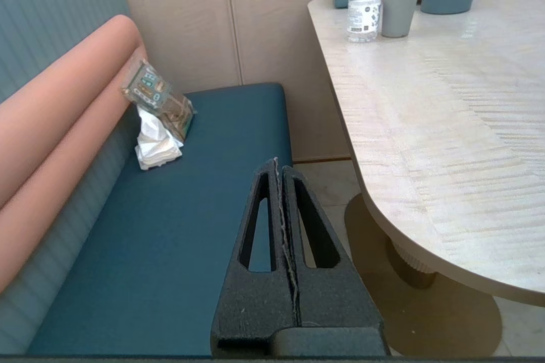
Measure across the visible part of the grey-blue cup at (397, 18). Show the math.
Physical span ≈ 6.5 cm
Edge pixels: (382, 17), (412, 19)
Span in pixels = √((412 − 382)² + (19 − 17)²) = 30 px
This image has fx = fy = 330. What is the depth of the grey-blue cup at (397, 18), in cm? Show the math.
Depth = focal length × physical span / span in pixels = 330 × 6.5 / 30 = 71.5 cm
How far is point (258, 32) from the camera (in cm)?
128.7
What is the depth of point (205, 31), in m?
1.29
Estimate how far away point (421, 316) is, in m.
0.95
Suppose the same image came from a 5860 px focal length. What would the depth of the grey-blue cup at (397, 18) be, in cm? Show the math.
Depth = focal length × physical span / span in pixels = 5860 × 6.5 / 30 = 1269.7 cm
